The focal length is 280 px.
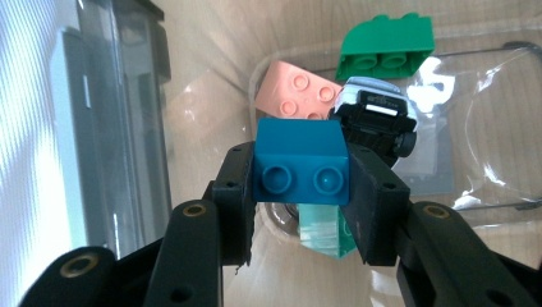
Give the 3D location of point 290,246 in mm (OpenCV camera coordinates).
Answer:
(14, 65, 192)

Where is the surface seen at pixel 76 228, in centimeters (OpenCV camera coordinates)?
(-5.9, 2.3, 8.4)

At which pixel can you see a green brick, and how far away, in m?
(386,47), 0.146 m

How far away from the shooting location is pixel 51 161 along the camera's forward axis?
0.625 feet

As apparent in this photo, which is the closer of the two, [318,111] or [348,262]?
[318,111]

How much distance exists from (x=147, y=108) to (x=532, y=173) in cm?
22.2

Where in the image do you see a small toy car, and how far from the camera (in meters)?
(373, 118), 0.132 meters

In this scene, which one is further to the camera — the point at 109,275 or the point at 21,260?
the point at 21,260

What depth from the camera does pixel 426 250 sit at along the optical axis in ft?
0.20

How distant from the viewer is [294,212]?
0.19 m

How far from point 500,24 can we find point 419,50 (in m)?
0.07

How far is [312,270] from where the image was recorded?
19.1cm

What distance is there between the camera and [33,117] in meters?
0.18

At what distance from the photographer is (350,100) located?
13.1 centimetres

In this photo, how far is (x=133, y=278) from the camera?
63mm

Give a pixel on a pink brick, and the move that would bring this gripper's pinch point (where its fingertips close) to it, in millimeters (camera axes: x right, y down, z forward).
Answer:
[294,90], offset (5, -43, 49)

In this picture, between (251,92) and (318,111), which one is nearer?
(318,111)

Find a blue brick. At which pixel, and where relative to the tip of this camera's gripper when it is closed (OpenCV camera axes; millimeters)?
(301,170), offset (2, 0, -18)

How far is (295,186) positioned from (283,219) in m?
0.10

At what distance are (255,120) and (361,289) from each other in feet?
0.45

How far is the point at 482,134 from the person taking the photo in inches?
6.89
